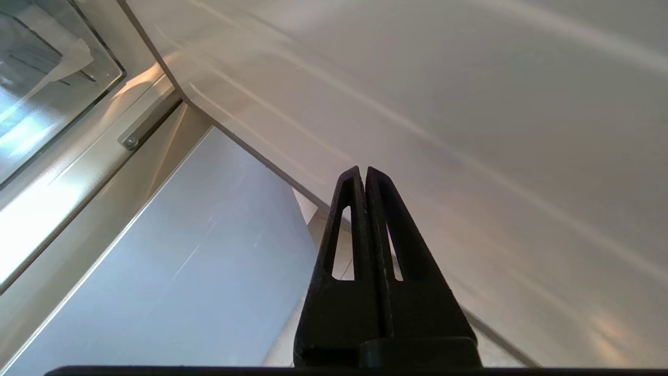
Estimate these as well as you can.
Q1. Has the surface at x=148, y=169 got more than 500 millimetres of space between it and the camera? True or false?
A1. false

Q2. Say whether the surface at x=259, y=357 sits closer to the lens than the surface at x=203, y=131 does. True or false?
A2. false

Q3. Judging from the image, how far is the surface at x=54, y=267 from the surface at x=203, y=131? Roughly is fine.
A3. 197 millimetres

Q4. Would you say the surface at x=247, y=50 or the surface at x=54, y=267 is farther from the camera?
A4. the surface at x=54, y=267

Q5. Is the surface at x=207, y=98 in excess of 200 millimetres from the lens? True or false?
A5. true

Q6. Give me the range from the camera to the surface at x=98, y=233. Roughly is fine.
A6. 339 millimetres

